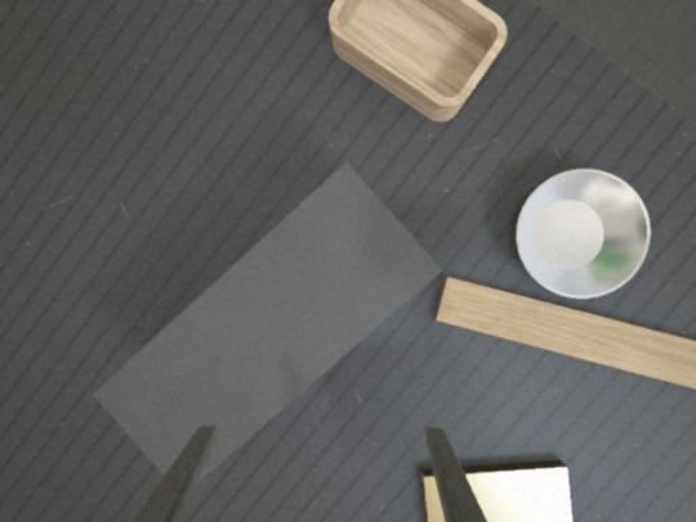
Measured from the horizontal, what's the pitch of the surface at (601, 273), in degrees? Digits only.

49

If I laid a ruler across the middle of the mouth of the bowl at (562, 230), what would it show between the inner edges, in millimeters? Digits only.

80

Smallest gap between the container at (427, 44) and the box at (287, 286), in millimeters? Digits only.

70

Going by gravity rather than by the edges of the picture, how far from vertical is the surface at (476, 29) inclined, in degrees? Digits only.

1

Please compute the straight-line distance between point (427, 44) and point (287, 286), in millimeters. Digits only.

197

